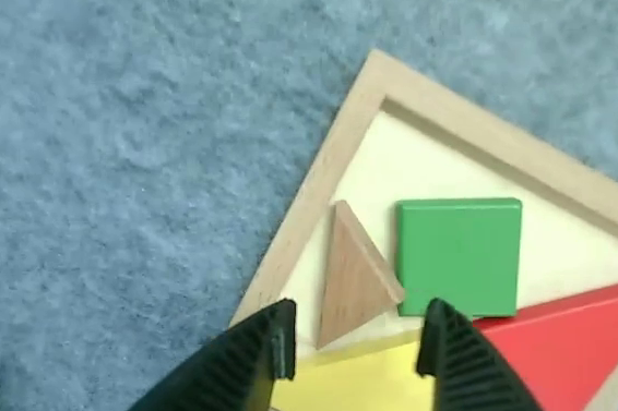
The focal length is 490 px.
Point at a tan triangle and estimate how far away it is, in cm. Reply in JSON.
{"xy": [363, 287], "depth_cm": 14.4}
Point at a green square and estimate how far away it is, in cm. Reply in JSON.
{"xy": [458, 255], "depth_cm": 14.3}
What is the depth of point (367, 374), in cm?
15.5
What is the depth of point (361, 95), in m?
0.136
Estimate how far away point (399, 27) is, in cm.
13.9
